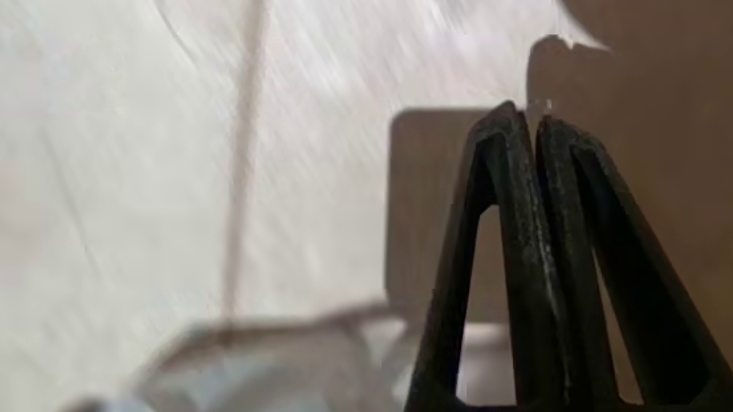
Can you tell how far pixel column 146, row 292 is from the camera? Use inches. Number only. 9.7
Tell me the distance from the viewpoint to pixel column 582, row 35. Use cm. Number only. 20.6
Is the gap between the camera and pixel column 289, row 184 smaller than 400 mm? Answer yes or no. Yes.
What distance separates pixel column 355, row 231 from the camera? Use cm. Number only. 23.2
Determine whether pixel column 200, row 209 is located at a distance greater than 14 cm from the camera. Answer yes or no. Yes.
